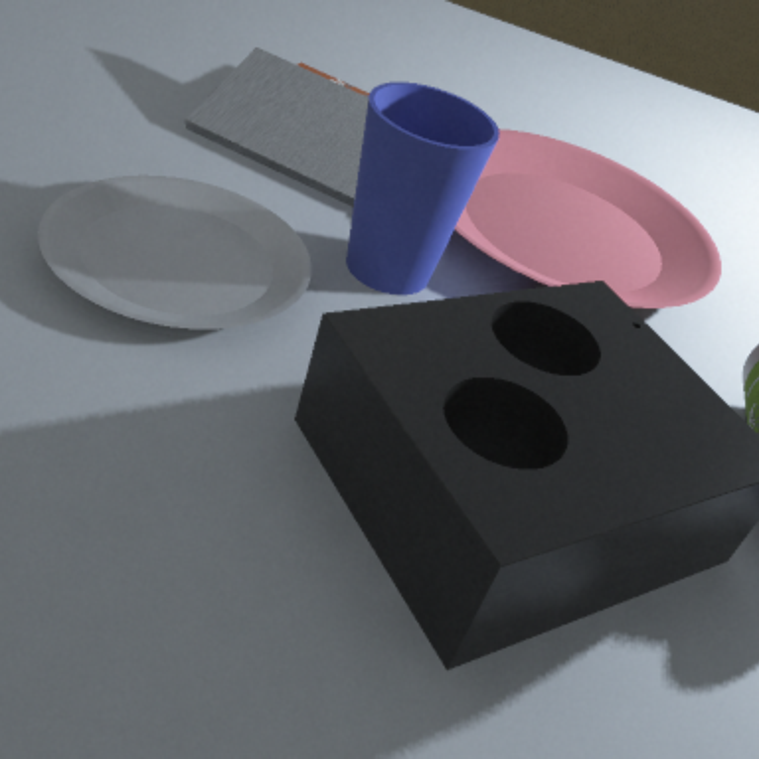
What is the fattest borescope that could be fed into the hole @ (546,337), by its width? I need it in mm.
52 millimeters
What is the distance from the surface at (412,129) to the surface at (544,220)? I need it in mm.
148 millimeters
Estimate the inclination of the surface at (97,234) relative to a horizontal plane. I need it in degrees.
1 deg
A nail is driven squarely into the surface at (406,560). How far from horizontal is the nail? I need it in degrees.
0 deg
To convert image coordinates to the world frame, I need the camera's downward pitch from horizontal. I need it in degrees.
39 deg
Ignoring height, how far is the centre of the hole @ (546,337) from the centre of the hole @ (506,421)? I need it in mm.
68 millimeters
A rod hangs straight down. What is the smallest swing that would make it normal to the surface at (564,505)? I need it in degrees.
0 deg
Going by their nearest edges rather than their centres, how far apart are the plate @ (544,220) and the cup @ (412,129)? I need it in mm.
18 millimeters
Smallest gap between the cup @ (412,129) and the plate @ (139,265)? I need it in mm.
24 millimeters
